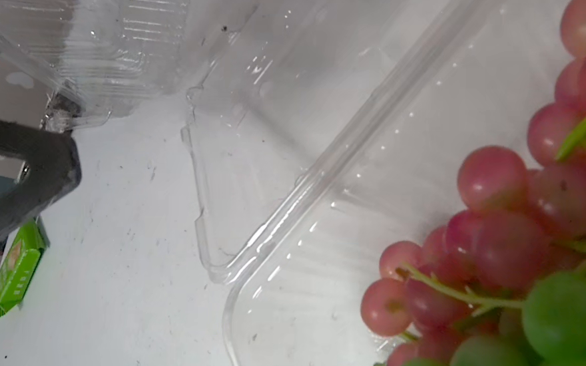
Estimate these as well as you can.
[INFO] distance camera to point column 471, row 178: 12.2 centimetres
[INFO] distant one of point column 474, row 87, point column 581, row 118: point column 474, row 87
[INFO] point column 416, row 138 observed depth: 18.7 centimetres
